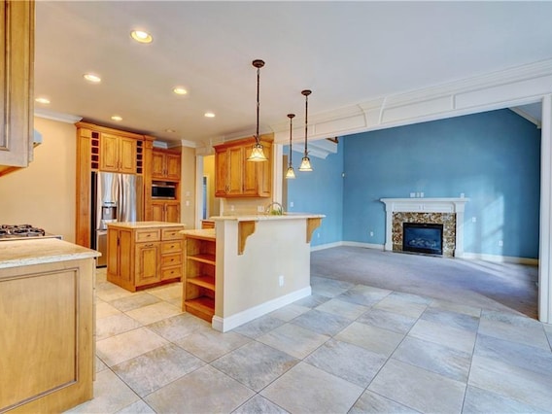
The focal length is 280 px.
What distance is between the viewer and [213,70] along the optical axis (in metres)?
3.10

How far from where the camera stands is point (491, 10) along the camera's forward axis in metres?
2.16

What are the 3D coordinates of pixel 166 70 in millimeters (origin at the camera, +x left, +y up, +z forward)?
(1231, 1533, 3094)

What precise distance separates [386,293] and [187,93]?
12.9ft

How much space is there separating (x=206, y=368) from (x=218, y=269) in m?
0.93

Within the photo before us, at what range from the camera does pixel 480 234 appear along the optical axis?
6.70 meters

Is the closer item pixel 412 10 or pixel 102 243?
pixel 412 10

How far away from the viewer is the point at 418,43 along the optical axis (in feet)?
8.47

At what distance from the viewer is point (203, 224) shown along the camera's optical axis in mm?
6040

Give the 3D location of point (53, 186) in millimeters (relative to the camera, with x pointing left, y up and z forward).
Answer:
(3811, 359, 4681)

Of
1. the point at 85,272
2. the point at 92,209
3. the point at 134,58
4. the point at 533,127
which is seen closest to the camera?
the point at 85,272

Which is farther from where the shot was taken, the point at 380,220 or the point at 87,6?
the point at 380,220

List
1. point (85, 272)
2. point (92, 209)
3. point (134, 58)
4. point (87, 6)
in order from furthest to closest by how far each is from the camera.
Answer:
point (92, 209) → point (134, 58) → point (87, 6) → point (85, 272)

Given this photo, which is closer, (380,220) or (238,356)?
(238,356)

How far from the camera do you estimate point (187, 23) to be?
2.29 meters

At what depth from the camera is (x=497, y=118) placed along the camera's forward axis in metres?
6.47

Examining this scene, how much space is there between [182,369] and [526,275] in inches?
238

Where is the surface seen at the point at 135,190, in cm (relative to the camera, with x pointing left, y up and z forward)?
(280, 32, 547)

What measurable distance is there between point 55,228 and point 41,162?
1.13 metres

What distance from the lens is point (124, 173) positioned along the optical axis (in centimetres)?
535

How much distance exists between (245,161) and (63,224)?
3.39 meters

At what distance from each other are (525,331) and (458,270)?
296cm

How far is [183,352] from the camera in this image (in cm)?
228
